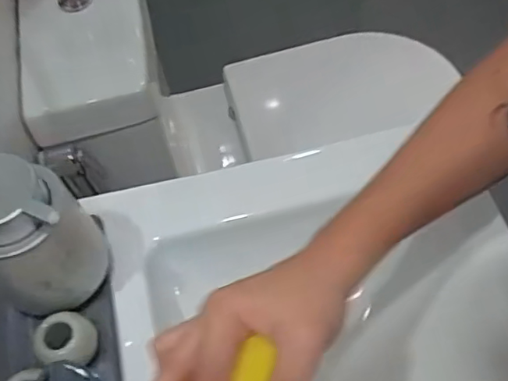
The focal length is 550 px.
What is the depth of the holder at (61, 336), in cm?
41.4
